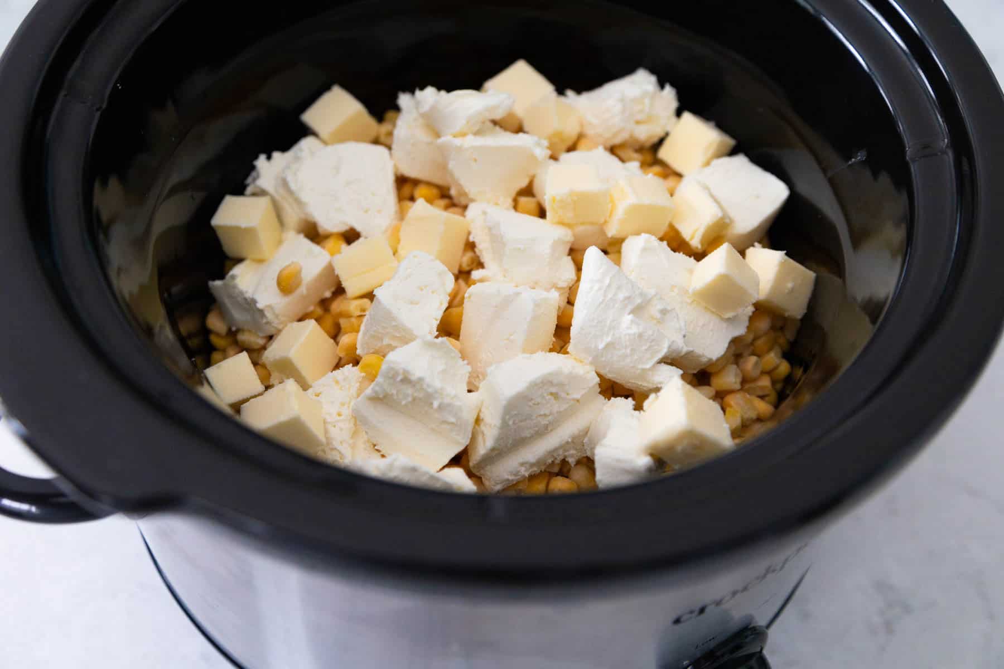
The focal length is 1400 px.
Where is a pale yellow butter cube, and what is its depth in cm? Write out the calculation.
Pixel: (682, 425)
Edges: (645, 408), (734, 447)
Span in the image = sqrt((734 - 645)^2 + (447 - 408)^2) = 97 px
True span ≈ 3.0 cm
Depth = focal length * true span / span in the image = 1400 * 3.0 / 97 = 43.3 cm
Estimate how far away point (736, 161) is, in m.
0.549
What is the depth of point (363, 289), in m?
0.527
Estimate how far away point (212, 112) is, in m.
0.514
